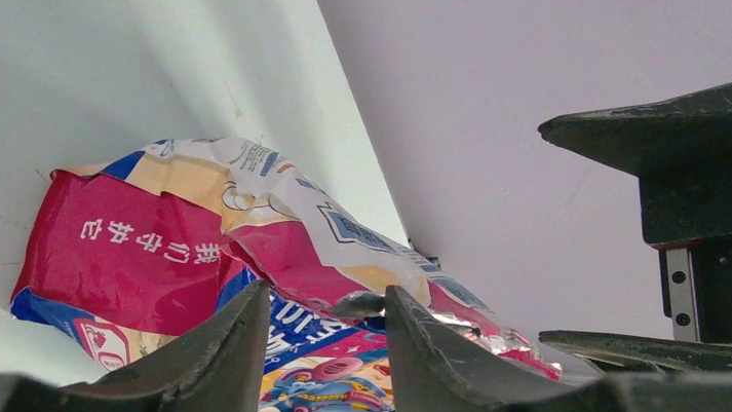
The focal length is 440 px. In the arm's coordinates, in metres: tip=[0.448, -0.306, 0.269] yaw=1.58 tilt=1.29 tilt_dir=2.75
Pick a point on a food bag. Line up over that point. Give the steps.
Food bag: pixel (193, 219)
Where the gripper would land: (296, 292)
Gap right in the picture: about 0.050 m, ignoring height (the point only appears left of the landing spot because of the viewpoint)
Gap up in the picture: about 0.057 m
Picture right, in the arm's axes = (cos(yaw), sin(yaw)) = (cos(1.58), sin(1.58)) = (-0.009, 1.000)
Picture up, in the arm's axes = (-sin(yaw), cos(yaw)) = (-1.000, -0.009)
Move = gap right * picture right + gap up * picture up = 0.050 * (-0.009, 1.000) + 0.057 * (-1.000, -0.009) = (-0.057, 0.049) m
New position = tip + move = (0.448, -0.306) + (-0.057, 0.049) = (0.391, -0.257) m
Length of the move = sqrt((-0.057)^2 + 0.049^2) = 0.075 m
Lined up before moving (within 0.02 m)? 0.075 >= 0.02, so no
